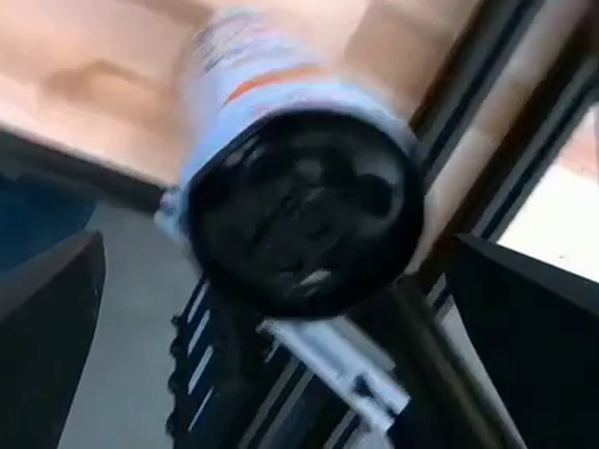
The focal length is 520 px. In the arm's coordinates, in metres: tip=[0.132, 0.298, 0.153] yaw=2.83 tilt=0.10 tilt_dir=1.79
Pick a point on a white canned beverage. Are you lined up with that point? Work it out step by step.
White canned beverage: at (290, 210)
Spot straight below the gripper: (280, 218)
Error right in the image: about 0.003 m
Error up in the image: about 0.002 m
Image right, in the arm's axes = (cos(yaw), sin(yaw)) = (cos(2.83), sin(2.83)) = (-0.952, 0.307)
Image up, in the arm's axes = (-sin(yaw), cos(yaw)) = (-0.307, -0.952)
Move = error right * image right + error up * image up = 0.003 * (-0.952, 0.307) + 0.002 * (-0.307, -0.952) = (-0.003, -0.001) m
Target = tip + move = (0.132, 0.298) + (-0.003, -0.001) = (0.129, 0.297) m
Distance to move = sqrt((-0.003)^2 + (-0.001)^2) = 0.003 m
Lined up (within 0.02 m)? 0.003 < 0.02, so yes
